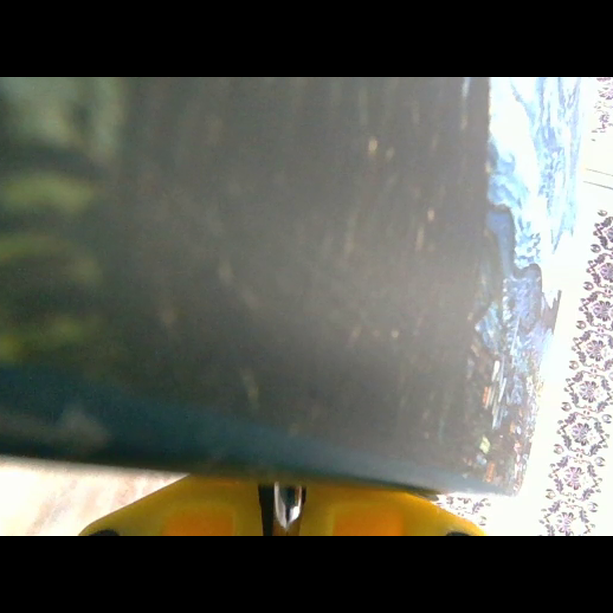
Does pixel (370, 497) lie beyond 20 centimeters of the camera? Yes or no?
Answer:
No
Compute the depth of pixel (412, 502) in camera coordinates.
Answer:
7.2 centimeters
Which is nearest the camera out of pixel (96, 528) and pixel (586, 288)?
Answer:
Pixel (96, 528)
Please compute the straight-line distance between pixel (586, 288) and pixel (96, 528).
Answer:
77.4 centimeters
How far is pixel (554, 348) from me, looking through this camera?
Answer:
67.8 centimeters
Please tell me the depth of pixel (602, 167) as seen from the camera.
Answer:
69.5 centimeters
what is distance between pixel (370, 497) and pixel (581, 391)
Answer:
70.5 centimeters
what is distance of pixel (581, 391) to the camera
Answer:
66.6 centimeters
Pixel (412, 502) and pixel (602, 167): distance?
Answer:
78.1 centimeters
